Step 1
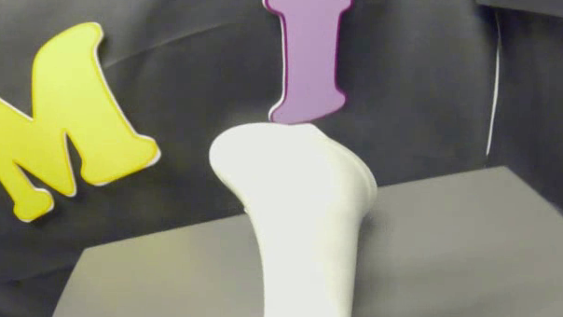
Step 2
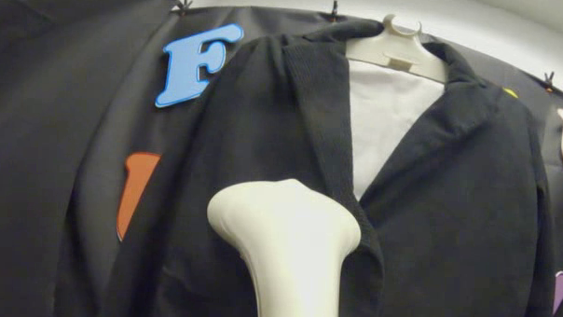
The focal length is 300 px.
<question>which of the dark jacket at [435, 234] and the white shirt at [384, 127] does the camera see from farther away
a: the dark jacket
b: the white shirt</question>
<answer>b</answer>
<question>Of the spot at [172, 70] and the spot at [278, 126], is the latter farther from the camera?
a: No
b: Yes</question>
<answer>a</answer>
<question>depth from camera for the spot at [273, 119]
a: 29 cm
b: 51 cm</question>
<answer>a</answer>
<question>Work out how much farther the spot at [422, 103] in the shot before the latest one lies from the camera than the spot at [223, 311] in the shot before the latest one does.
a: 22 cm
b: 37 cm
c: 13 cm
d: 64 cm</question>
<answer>b</answer>
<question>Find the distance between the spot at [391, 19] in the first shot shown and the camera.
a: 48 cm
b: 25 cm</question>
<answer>a</answer>
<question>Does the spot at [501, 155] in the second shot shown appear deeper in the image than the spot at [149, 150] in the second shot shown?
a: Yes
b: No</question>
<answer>b</answer>
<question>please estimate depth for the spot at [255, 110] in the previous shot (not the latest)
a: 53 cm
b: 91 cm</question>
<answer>a</answer>
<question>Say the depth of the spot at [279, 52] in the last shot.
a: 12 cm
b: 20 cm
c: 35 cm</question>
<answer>c</answer>
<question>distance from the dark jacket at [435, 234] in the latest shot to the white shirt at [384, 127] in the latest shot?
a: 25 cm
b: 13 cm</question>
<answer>b</answer>
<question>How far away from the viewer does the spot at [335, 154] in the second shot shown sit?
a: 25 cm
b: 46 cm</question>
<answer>a</answer>
